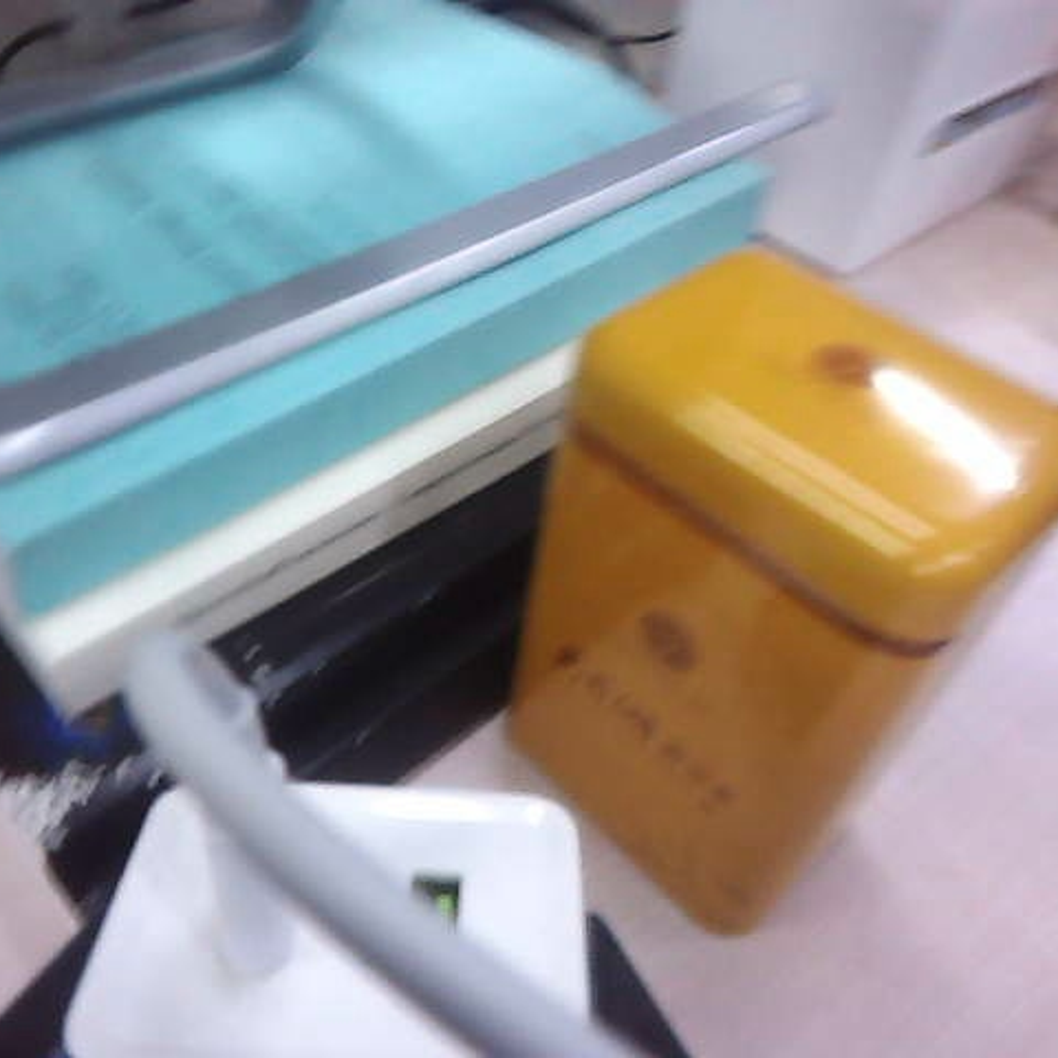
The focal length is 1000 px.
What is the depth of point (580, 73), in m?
0.341
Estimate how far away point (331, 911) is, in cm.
6.5
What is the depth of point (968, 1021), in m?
0.231
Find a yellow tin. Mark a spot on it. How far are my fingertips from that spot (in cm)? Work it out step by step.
Where the fingertips would meet: at (344, 932), depth: about 9.5 cm
Yellow tin: at (792, 486), depth: about 16.1 cm
Forward = object depth - fingertip depth = 16.1 - 9.5 = 6.6 cm
Right of the fingertips: about 6.5 cm
Down from the fingertips: about -4.5 cm
Total distance = sqrt(forward^2 + right^2 + down^2) = sqrt(6.6^2 + 6.5^2 + (-4.5)^2) = 10.3 cm
